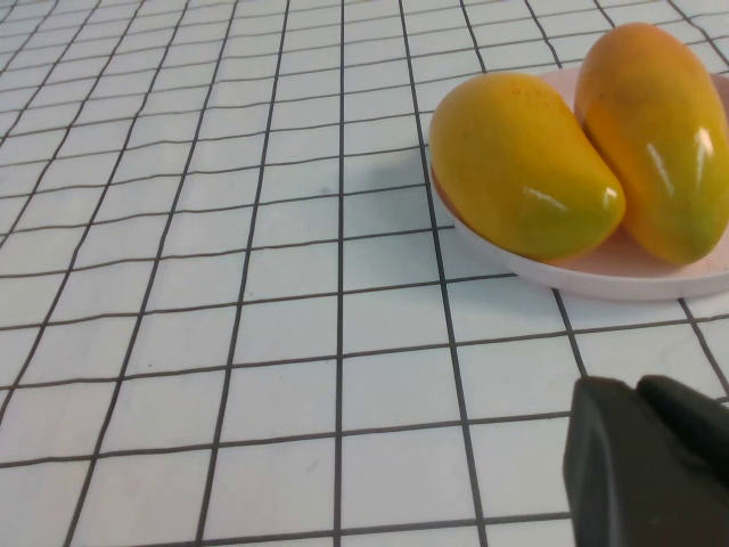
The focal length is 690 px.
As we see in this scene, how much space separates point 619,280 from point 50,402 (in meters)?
0.244

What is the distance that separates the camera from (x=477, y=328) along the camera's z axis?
0.293m

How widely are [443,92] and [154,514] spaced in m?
0.315

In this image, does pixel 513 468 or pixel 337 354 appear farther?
pixel 337 354

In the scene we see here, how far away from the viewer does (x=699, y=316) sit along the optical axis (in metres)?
0.281

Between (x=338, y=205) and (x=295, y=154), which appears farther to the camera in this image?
(x=295, y=154)

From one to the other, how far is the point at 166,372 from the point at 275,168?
0.516 feet

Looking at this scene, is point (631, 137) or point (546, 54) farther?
point (546, 54)

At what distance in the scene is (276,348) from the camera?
30.2cm

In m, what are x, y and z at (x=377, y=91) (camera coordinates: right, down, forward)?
(0.012, -0.129, 0.464)

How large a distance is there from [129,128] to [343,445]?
0.312m

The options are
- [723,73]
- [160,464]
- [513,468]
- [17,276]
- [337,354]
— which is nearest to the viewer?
[513,468]

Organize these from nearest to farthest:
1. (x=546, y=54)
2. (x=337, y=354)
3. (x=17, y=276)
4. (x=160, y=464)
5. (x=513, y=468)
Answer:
(x=513, y=468) < (x=160, y=464) < (x=337, y=354) < (x=17, y=276) < (x=546, y=54)

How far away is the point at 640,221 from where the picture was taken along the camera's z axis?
0.936 feet

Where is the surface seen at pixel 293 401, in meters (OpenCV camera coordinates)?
(-0.027, 0.048, 0.279)

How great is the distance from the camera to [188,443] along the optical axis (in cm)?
27.1

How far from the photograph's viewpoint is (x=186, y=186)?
0.410 metres

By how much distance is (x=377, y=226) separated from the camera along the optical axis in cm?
35.5

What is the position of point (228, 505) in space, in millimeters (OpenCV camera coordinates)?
(-47, 80, 249)

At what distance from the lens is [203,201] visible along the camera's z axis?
396 millimetres

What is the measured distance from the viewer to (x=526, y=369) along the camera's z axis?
274 mm

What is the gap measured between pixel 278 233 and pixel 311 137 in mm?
95

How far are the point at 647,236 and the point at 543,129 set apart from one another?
6.2 centimetres
